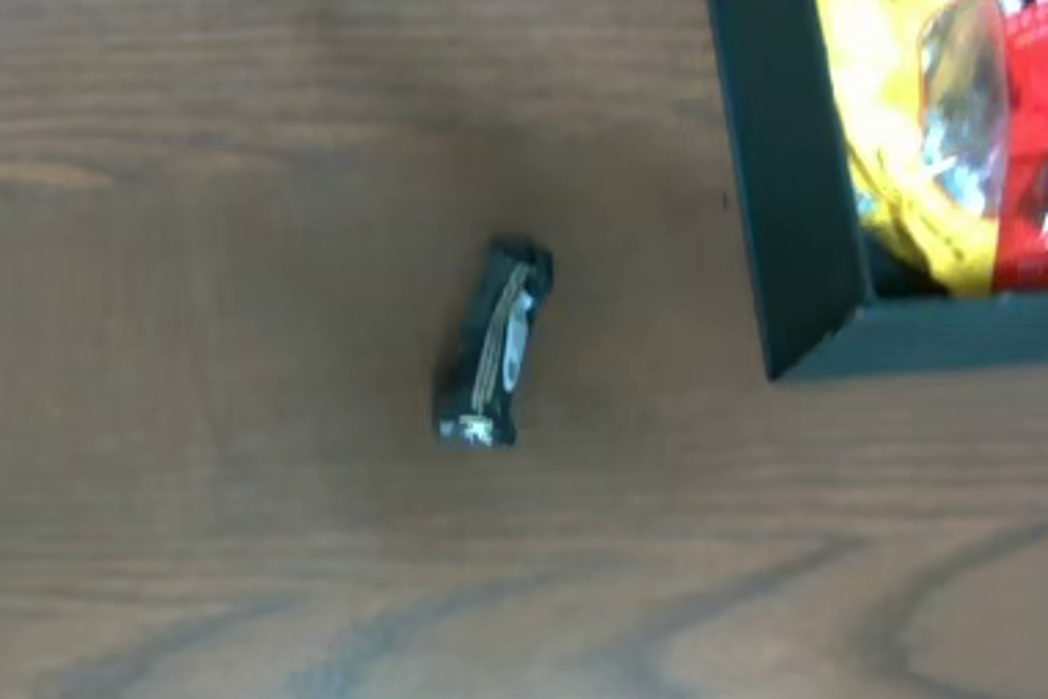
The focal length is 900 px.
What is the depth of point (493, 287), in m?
0.343
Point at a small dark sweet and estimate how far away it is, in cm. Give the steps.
Pixel: (474, 397)
Endpoints: (468, 448), (516, 241)
Span in pixels = √((516 - 468)² + (448 - 241)²) = 212 px
Real span ≈ 8.3 cm
Depth = focal length × real span / span in pixels = 900 × 8.3 / 212 = 35.2 cm
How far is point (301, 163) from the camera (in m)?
0.377
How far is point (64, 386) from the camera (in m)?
0.360
